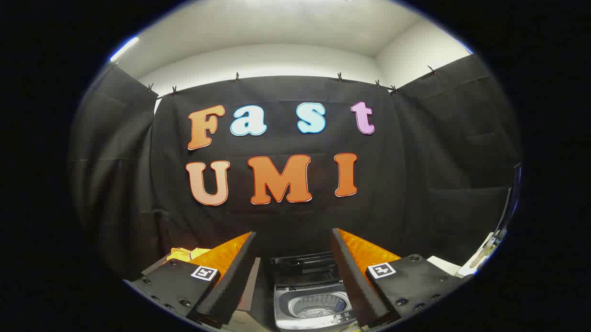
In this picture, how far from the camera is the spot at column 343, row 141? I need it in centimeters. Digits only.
96.4

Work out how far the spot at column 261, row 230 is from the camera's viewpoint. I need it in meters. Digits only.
0.862

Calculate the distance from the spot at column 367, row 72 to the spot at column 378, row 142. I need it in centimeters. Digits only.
107.7

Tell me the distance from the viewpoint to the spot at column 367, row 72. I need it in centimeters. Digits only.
127.7

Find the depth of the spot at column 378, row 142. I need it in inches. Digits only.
39.2

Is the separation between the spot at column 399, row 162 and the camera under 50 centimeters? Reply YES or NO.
NO.

